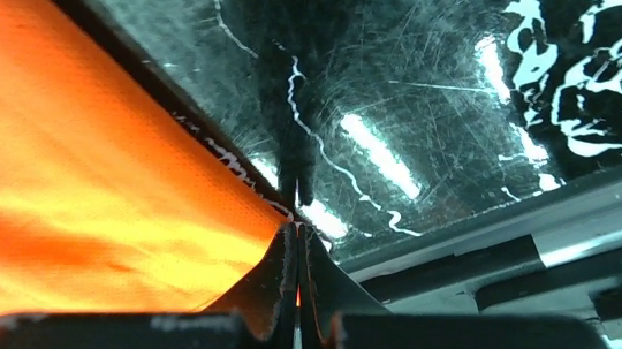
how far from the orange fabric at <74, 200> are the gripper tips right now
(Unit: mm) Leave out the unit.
70
